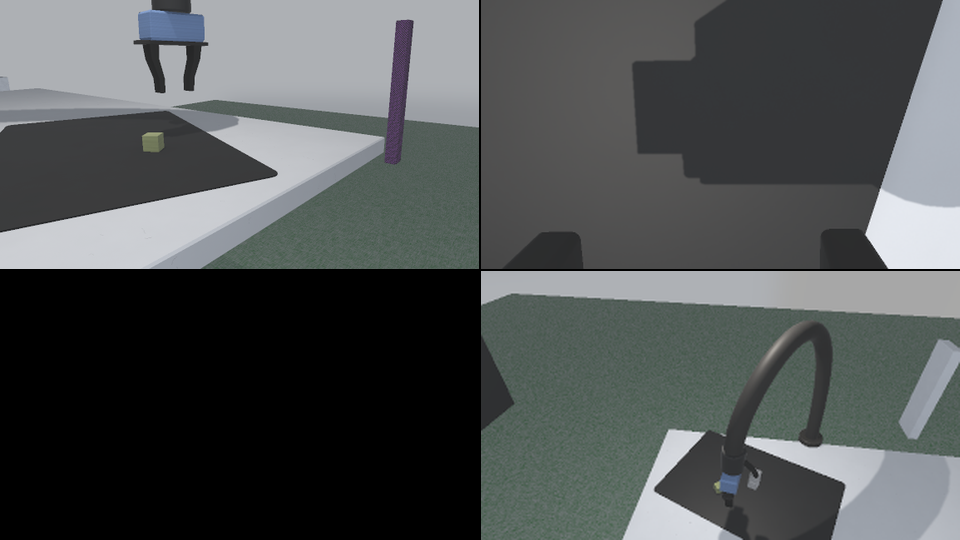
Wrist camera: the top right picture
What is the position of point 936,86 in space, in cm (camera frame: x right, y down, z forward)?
(7.0, -1.5, 17.2)

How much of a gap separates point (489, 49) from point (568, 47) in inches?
1.02

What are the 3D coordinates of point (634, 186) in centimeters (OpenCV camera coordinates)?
(-2.9, 1.8, 18.6)

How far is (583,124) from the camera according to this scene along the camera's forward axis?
0.599ft

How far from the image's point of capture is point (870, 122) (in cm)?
17.5

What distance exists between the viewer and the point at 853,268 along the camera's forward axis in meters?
0.088

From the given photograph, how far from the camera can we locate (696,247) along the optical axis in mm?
190

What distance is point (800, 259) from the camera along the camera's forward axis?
7.41 inches

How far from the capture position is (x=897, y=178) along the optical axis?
0.180 metres

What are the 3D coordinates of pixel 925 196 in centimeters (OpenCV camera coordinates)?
(7.0, 2.1, 18.1)

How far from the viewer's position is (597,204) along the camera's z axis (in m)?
0.189

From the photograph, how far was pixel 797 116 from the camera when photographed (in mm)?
176

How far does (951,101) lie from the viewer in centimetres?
17.3
